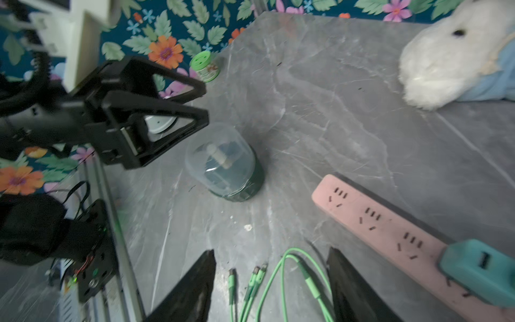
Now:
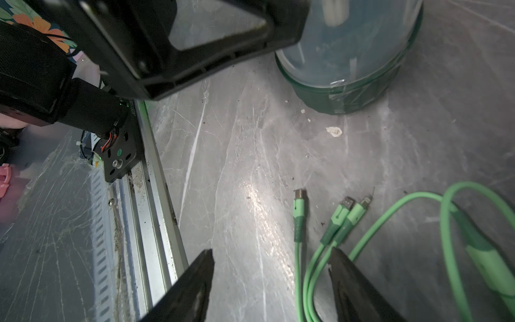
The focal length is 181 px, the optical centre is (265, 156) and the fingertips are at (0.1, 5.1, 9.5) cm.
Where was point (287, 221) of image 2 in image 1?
[225, 293]
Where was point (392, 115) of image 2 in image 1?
[273, 214]
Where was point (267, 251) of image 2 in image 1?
[215, 318]
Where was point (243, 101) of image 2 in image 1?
[196, 214]
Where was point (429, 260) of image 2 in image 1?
[294, 293]
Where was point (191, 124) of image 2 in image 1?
[159, 236]
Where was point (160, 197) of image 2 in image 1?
[133, 302]
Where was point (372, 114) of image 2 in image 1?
[264, 215]
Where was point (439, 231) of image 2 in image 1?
[296, 274]
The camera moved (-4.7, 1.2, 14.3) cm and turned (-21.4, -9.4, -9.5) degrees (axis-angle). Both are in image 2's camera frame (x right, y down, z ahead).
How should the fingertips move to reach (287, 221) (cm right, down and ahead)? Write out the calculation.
Match in image 1: (225, 293)
Lens distortion: small
Without the rotation = (225, 293) rotated by (21.4, 9.4, 9.5) degrees = (247, 201)
Parallax in x = 247 − 287 = -40 px
Pixels from centre = 247 − 265 = -18 px
Depth = (focal length × move right − pixels from centre × move ahead) ÷ parallax = (181 × (-4.7) − (-18) × 14.3) ÷ (-40) = (-850.7 − (-257.4)) ÷ (-40) = -593.3 ÷ (-40) = 14.8 cm
Right of the camera ≈ 1.8 cm
Down from the camera ≈ 4.9 cm
Offset = (right, down, depth) − fingertips = (1.8, 4.9, 14.8) − (0.1, 5.1, 9.5) = (1.7, -0.2, 5.3) cm
Between the fingers? no
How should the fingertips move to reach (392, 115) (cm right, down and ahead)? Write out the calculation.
Match in image 1: (273, 214)
Lens distortion: small
Without the rotation = (273, 214) rotated by (21.4, 9.4, 9.5) degrees = (298, 148)
Parallax in x = 298 − 392 = -94 px
Pixels from centre = 298 − 265 = 33 px
Depth = (focal length × move right − pixels from centre × move ahead) ÷ parallax = (181 × (-4.7) − 33 × 14.3) ÷ (-94) = (-850.7 − 471.9) ÷ (-94) = -1322.6 ÷ (-94) = 14.1 cm
Right of the camera ≈ 9.9 cm
Down from the camera ≈ -2.9 cm
Offset = (right, down, depth) − fingertips = (9.9, -2.9, 14.1) − (0.1, 5.1, 9.5) = (9.8, -8.0, 4.6) cm
Between the fingers? no
